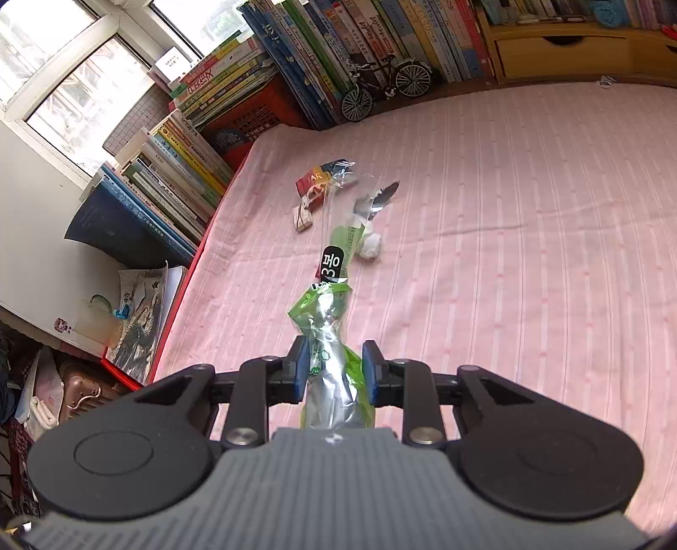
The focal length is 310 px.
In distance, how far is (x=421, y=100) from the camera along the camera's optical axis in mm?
468

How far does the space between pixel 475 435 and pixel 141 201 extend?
562 millimetres

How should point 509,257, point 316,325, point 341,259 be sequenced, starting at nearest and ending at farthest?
point 316,325 < point 341,259 < point 509,257

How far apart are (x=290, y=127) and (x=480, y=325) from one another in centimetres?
48.4

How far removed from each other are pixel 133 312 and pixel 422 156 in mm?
583

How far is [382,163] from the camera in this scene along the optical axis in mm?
427

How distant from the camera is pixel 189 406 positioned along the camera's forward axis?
0.07 m

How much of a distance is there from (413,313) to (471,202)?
0.461 ft

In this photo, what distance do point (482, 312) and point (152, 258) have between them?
1.795ft

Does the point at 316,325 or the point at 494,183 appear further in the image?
the point at 494,183

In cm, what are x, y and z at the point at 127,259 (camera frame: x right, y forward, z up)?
(-42.8, 55.0, 2.2)

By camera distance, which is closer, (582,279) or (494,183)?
(582,279)

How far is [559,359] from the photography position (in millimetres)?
204

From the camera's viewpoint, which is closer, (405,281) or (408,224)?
(405,281)

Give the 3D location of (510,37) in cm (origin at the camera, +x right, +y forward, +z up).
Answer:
(25.8, 31.7, 34.4)

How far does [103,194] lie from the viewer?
39.3 centimetres

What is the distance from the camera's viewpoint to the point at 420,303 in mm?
296

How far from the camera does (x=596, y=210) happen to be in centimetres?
23.5

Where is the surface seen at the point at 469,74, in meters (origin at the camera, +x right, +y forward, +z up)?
(0.233, 0.435, 0.338)

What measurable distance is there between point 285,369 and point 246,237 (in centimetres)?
43.1

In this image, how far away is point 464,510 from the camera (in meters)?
0.04

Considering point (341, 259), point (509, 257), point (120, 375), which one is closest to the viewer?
point (341, 259)

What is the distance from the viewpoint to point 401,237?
0.35 m
